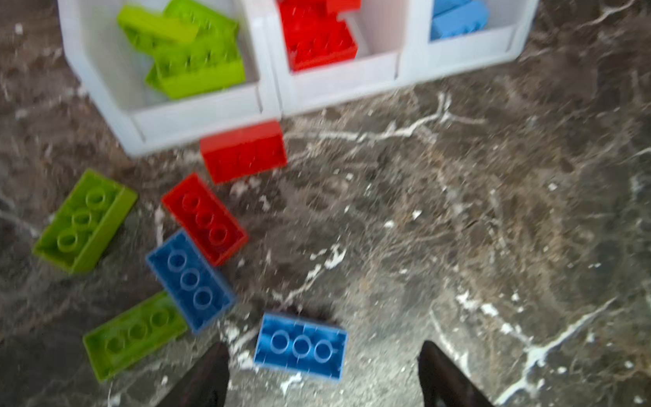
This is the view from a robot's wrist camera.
Question: Which lies at the greater depth: the spot at (281,190) or the spot at (161,405)?
Answer: spot at (281,190)

Question: Along the viewing direction, how far away is the green brick at (84,221)? [millimetres] A rough figure will do.
Answer: 195

Question: Would the spot at (171,80) be more than 100 millimetres from the camera in this shot?
Answer: Yes.

Question: Guess how far the spot at (422,169) is from the lens. [millimetres] A rough figure will do.
Answer: 255

